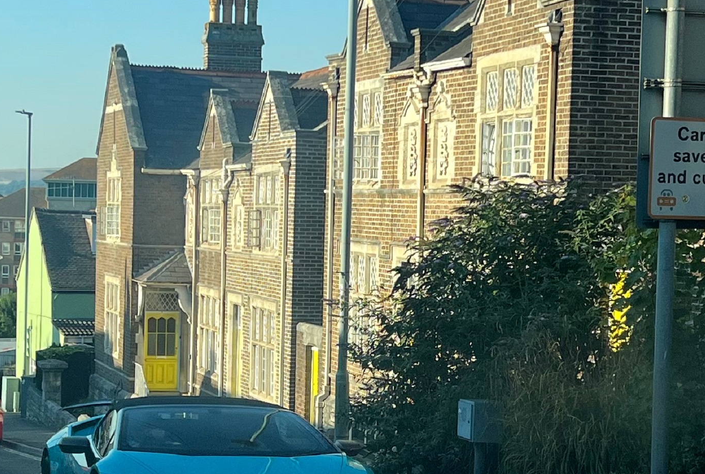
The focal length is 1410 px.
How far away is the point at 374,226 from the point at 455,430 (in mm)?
11002

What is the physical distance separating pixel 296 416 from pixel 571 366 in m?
4.39

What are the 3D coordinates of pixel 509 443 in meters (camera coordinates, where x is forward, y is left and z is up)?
(14.85, -1.65, -2.18)

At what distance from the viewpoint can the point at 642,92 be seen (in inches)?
445

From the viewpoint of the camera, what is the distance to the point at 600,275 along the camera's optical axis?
48.1 ft

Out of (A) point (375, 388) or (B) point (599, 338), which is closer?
(B) point (599, 338)

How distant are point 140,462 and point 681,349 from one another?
17.6 ft

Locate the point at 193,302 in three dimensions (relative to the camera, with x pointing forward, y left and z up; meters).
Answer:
(41.51, 4.72, -1.93)

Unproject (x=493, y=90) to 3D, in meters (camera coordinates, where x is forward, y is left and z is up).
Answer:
(21.69, -2.16, 2.24)

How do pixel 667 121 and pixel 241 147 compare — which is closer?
pixel 667 121

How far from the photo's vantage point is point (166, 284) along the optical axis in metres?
41.9

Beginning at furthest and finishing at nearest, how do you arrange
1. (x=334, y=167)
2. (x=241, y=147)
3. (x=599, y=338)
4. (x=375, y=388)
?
(x=241, y=147) > (x=334, y=167) > (x=375, y=388) > (x=599, y=338)

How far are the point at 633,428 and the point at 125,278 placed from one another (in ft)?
111

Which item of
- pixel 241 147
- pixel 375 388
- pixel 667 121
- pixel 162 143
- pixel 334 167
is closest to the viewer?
pixel 667 121

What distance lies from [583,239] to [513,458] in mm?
2774

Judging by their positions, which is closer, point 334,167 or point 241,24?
point 334,167

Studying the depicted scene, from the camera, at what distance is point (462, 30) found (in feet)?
83.4

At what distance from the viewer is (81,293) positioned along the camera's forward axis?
5785 centimetres

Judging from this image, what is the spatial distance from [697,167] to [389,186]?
15.6m

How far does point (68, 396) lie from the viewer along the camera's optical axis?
4702 cm

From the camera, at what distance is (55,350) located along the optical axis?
163 ft

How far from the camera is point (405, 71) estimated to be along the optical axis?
25.7 m

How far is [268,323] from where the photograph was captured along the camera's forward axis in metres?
33.8
